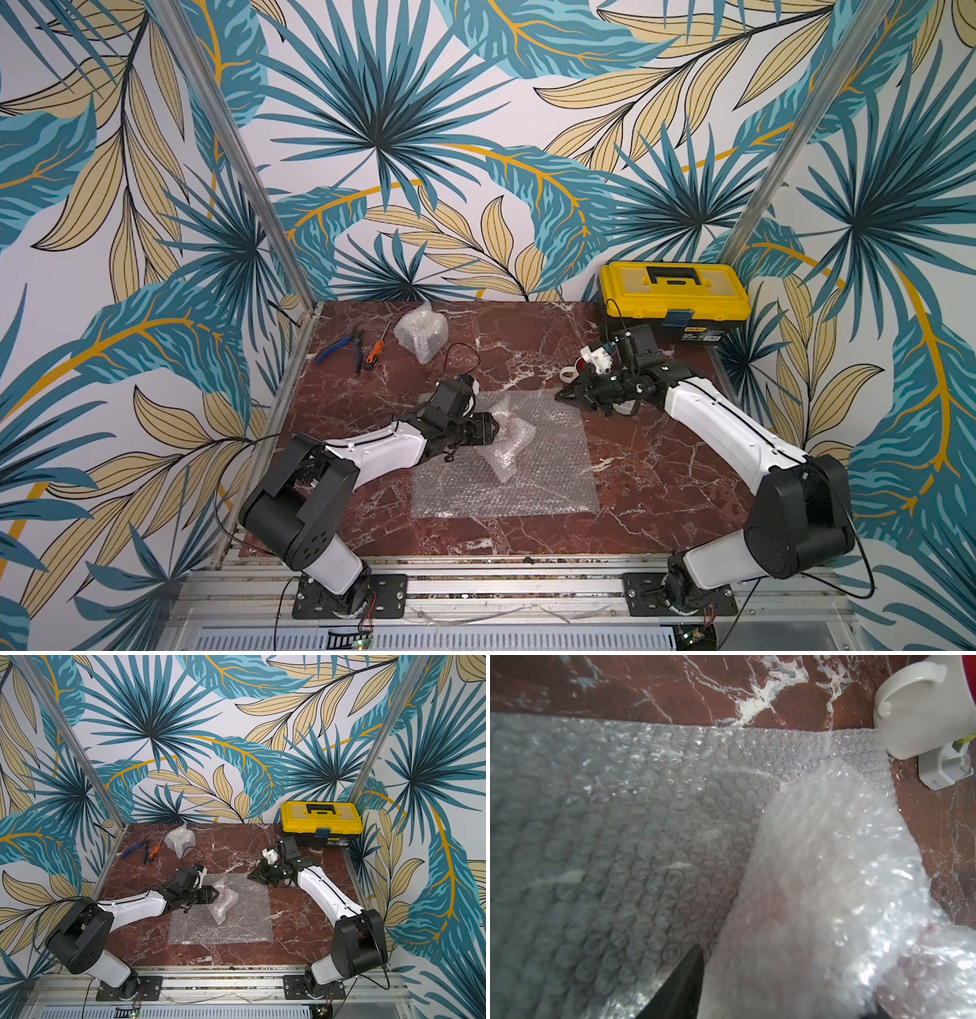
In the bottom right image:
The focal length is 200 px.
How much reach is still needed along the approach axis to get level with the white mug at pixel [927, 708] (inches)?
6.5 in.
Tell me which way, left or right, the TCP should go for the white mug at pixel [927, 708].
Right.
